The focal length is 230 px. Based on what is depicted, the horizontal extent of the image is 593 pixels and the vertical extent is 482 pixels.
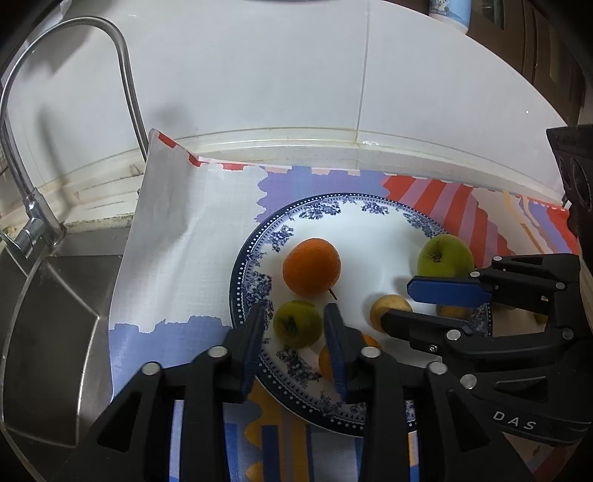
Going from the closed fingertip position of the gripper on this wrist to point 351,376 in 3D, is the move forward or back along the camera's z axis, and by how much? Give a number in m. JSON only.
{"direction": "back", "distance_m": 0.061}

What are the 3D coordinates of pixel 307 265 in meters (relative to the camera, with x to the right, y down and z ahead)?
(0.008, 0.008, 0.141)

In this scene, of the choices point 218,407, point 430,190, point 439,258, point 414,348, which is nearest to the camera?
point 218,407

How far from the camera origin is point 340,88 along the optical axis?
20.7 centimetres

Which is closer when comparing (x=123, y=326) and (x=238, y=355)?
(x=238, y=355)

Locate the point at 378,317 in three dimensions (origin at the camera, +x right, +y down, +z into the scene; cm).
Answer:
(5.2, 4.0, 13.0)

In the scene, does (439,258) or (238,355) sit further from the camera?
(439,258)

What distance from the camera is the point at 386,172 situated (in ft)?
0.901

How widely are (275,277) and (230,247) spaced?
0.063 meters

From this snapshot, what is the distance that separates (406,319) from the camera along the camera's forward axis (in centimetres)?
10.7

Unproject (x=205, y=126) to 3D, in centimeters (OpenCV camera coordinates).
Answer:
(-10.9, -15.4, 23.4)

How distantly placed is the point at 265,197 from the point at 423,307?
0.624ft

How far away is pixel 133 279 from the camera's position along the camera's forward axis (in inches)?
6.29

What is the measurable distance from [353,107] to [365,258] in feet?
0.597

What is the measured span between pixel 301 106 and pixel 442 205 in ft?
0.713

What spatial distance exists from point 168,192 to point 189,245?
5.6 centimetres

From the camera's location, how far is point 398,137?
9.95 inches

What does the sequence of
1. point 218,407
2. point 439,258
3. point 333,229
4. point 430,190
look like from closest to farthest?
point 218,407 → point 439,258 → point 333,229 → point 430,190

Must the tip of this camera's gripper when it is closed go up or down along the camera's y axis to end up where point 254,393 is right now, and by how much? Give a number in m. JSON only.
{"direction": "down", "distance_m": 0.051}

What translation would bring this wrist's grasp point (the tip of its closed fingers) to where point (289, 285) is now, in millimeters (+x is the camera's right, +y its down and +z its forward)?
(-3, -13, 19)

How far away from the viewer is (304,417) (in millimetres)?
97

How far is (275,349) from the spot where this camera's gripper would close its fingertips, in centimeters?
2.6

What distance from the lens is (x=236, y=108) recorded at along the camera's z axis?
0.222 m

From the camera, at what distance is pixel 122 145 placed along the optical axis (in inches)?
9.00

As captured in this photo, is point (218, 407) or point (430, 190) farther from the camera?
point (430, 190)

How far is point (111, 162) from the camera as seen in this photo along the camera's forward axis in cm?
23.9

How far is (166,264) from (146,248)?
0.087 feet
